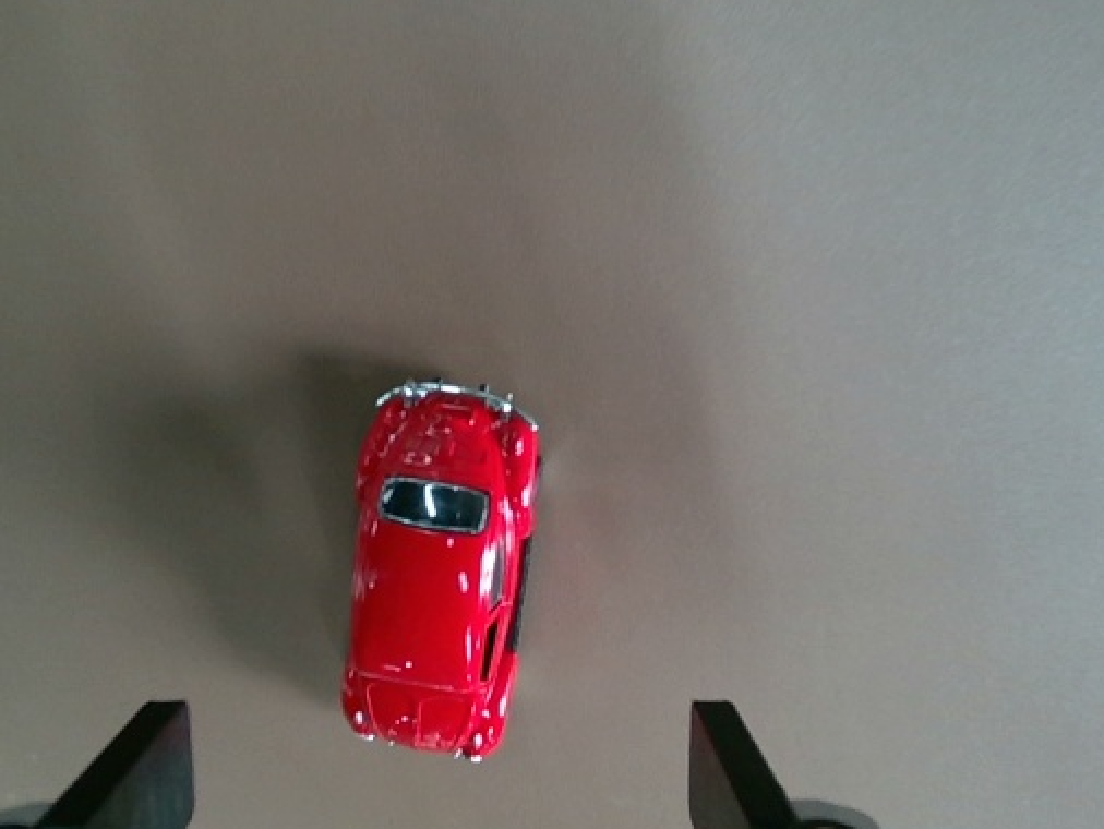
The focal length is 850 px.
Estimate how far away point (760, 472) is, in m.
0.212
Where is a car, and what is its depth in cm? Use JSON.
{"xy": [448, 463], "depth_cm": 19.9}
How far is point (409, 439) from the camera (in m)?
0.201
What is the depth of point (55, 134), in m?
0.207
